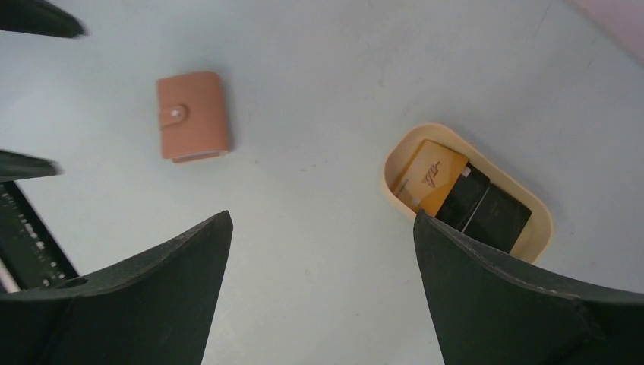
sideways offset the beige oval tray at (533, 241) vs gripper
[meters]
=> right 0.228 m
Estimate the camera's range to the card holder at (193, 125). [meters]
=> around 0.390 m
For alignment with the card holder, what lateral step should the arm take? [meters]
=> left 0.155 m
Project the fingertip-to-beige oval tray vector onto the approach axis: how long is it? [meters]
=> around 0.090 m
